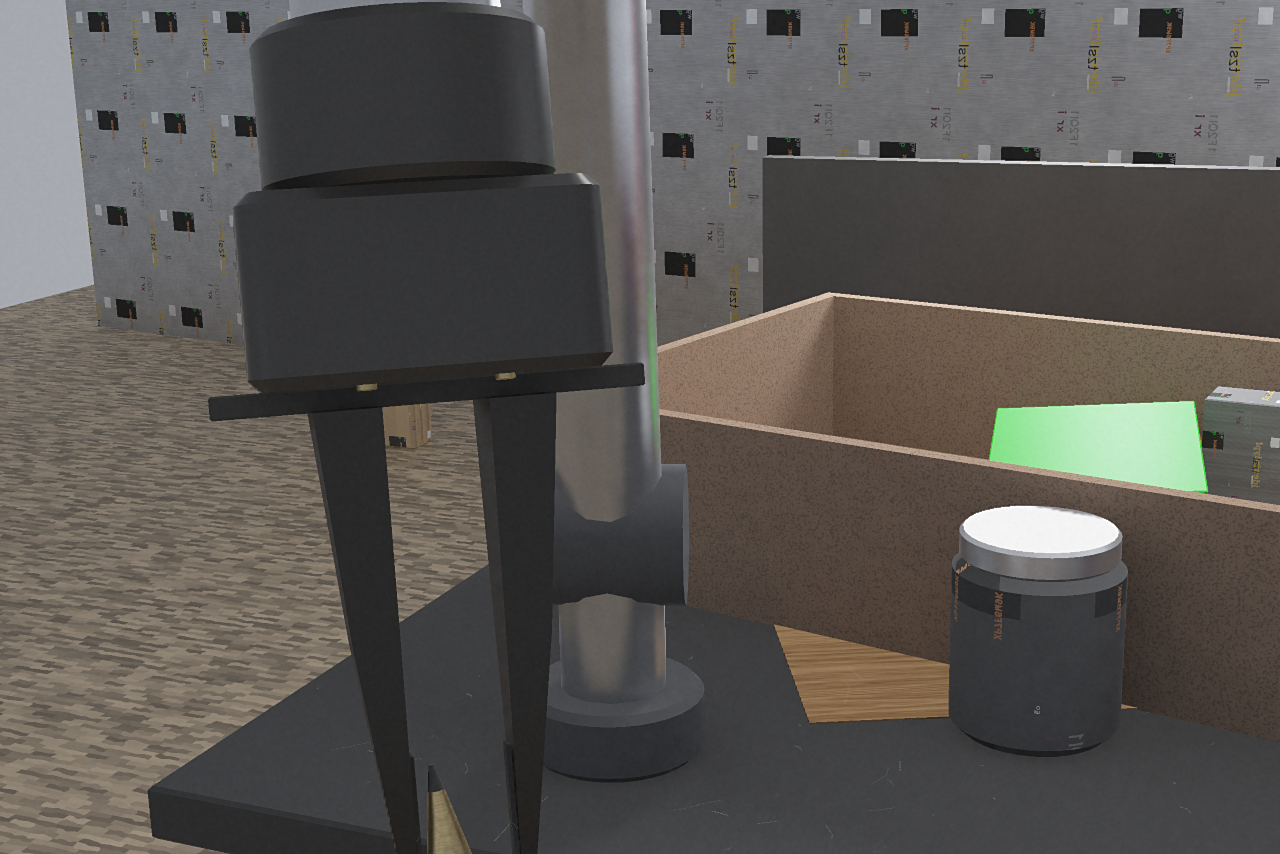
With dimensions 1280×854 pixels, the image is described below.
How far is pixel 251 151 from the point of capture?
5.390 metres

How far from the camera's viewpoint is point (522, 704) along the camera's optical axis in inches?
17.93

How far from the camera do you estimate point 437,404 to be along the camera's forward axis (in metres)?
4.796

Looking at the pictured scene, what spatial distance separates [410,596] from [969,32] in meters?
1.844

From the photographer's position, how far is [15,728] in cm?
280.6

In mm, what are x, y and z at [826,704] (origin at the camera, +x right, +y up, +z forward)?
(100, -148, 953)

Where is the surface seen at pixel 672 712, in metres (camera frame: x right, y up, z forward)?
(0.016, -0.139, 0.870)

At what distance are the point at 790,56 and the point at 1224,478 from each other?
326.8cm

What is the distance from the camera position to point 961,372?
4.570 feet

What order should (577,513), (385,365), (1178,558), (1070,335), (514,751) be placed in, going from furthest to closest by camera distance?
(1070,335)
(1178,558)
(577,513)
(514,751)
(385,365)

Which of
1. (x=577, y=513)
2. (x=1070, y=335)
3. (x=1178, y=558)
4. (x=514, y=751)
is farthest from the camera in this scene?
(x=1070, y=335)

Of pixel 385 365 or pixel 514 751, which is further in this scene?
pixel 514 751

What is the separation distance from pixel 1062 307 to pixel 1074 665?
2.511 feet

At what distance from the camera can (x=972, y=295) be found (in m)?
1.611

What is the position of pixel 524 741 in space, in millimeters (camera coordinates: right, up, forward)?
(-30, -81, 457)

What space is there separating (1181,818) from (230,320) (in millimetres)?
5051

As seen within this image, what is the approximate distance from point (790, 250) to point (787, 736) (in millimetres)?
821

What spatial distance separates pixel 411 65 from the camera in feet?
1.371

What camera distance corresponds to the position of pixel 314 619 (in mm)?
3244

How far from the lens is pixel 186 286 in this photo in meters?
5.680

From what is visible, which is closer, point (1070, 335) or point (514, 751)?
point (514, 751)

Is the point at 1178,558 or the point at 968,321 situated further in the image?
the point at 968,321

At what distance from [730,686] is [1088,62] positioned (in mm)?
3241
